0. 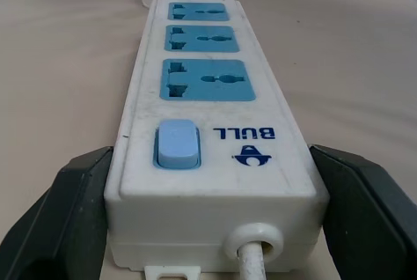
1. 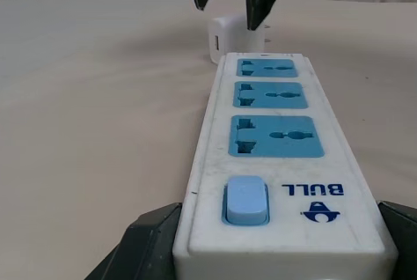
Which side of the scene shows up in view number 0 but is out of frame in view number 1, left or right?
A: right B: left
A
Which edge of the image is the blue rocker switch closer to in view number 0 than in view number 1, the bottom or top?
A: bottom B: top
B
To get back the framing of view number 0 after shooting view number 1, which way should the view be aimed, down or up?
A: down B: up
A
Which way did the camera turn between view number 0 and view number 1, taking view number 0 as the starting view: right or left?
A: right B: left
B
